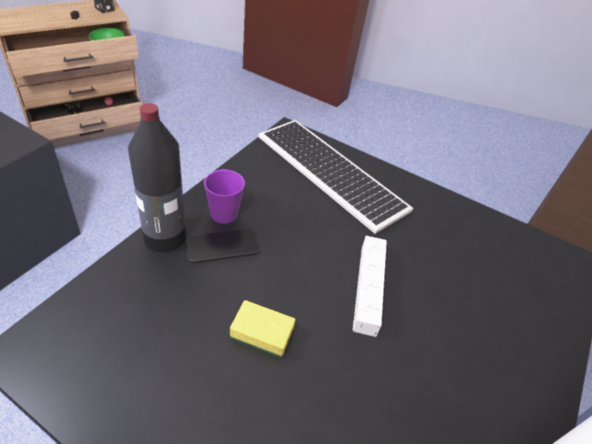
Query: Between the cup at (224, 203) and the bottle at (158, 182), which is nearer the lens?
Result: bottle
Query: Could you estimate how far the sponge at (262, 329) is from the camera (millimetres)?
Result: 798
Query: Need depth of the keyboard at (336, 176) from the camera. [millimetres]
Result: 1145
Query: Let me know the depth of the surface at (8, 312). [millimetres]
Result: 1723
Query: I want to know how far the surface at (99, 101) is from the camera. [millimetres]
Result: 2546
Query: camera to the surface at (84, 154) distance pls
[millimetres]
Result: 2424
